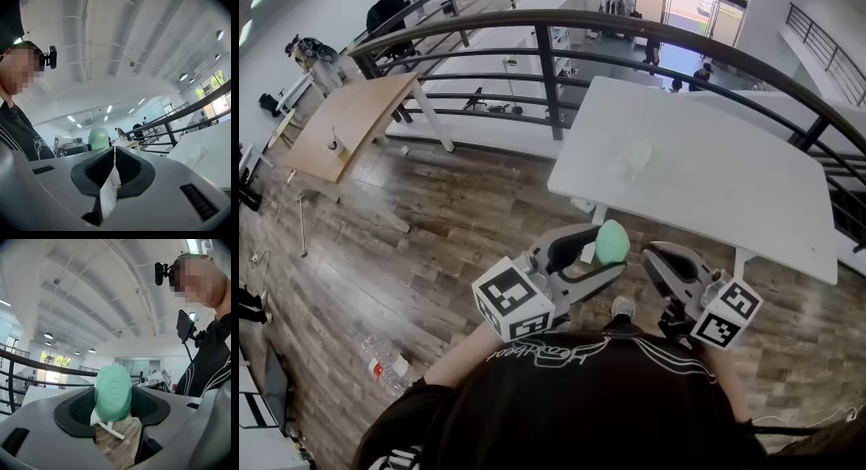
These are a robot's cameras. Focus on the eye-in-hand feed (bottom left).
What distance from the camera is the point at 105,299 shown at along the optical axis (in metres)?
2.31

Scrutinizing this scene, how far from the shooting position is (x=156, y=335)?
4.00 metres

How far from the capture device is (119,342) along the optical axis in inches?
229.44

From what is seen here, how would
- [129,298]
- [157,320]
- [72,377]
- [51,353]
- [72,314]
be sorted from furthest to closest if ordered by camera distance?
[72,377], [51,353], [72,314], [157,320], [129,298]

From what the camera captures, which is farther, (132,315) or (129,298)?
(132,315)

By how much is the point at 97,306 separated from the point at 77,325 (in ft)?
7.84

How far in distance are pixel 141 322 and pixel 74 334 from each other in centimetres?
554.4

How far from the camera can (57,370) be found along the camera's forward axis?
73.1 cm

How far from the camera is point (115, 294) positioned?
2.15m

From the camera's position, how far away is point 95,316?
3.67 m

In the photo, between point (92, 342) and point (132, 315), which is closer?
point (132, 315)

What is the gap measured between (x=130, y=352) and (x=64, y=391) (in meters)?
4.78

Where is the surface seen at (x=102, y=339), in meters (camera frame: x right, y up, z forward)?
(-1.146, 1.412, 6.181)

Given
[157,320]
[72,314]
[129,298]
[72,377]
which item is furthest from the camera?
[72,377]

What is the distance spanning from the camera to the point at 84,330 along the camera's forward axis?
4.76 m

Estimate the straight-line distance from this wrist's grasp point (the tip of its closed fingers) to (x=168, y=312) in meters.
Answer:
3.78

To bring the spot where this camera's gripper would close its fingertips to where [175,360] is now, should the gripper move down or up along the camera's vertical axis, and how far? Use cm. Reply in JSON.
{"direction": "down", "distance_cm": 28.3}

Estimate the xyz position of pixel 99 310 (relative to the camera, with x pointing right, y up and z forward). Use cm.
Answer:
(-82.3, 233.0, 317.1)

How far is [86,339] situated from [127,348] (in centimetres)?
407.7

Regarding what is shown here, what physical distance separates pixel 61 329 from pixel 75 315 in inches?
90.70

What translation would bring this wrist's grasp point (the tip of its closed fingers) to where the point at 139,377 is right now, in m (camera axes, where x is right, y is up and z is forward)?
(1.476, -1.308, 3.851)

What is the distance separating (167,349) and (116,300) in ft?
12.50

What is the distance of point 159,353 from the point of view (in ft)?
12.50

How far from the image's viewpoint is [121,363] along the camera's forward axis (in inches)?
288.92

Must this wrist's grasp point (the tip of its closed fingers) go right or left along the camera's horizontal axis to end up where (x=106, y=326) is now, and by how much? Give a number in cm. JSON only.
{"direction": "left", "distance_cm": 59.6}

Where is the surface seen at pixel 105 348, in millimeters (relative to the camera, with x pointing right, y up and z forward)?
(-989, 554, 6592)

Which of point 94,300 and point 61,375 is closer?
point 94,300
